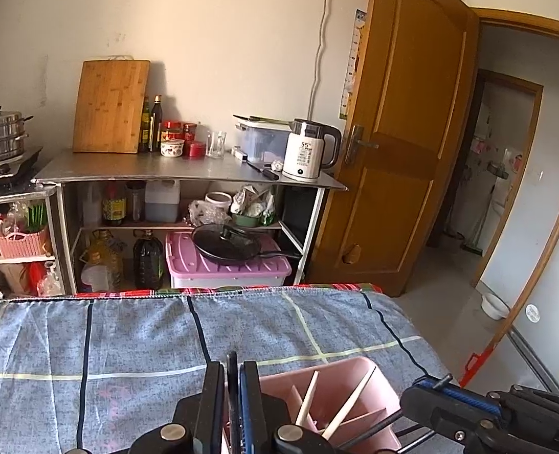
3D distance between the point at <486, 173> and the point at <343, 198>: 2.86m
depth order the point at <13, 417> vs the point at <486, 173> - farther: The point at <486, 173>
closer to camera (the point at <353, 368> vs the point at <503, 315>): The point at <353, 368>
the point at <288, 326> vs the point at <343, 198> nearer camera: The point at <288, 326>
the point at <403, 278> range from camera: 1.95m
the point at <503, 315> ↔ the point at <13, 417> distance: 2.86m
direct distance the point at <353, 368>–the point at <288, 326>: 0.23m
